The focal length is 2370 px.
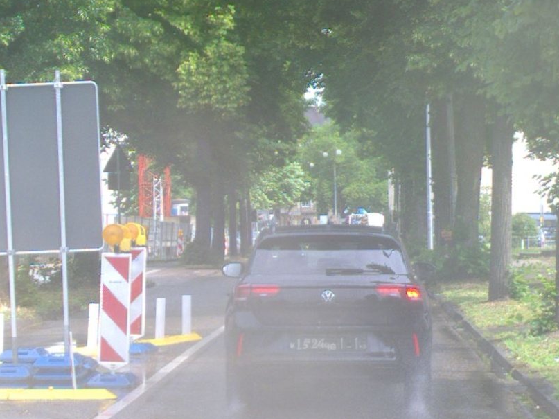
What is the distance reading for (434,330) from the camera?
19.2m

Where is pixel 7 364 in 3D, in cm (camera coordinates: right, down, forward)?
(-284, 160, 2477)

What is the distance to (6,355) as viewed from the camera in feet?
75.6

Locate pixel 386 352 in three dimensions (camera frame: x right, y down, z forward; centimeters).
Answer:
(87, 114, 1906)

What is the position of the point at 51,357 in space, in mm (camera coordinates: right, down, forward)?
(-2192, 1415, 22877)

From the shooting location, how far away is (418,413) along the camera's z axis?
63.2 ft

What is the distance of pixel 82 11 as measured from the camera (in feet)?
130

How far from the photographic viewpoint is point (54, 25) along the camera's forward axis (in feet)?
131

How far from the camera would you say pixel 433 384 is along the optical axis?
62.8 feet

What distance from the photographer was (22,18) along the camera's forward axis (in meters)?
40.4

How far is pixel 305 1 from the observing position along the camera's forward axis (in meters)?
57.0

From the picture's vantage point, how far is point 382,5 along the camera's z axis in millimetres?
58674
